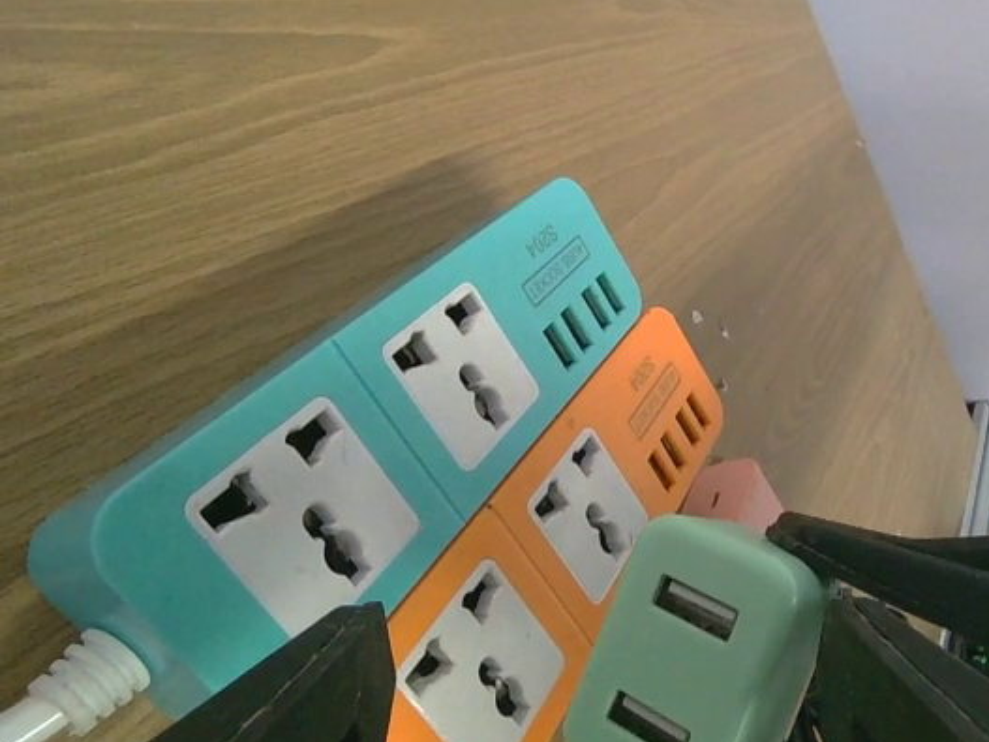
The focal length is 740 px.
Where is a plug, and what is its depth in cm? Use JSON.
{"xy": [702, 662], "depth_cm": 10.3}
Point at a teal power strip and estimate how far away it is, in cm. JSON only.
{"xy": [293, 502], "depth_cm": 13.1}
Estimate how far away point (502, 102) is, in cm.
24.8
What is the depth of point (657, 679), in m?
0.105
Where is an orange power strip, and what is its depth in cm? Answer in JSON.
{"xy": [648, 408], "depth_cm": 21.8}
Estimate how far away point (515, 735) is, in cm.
15.5
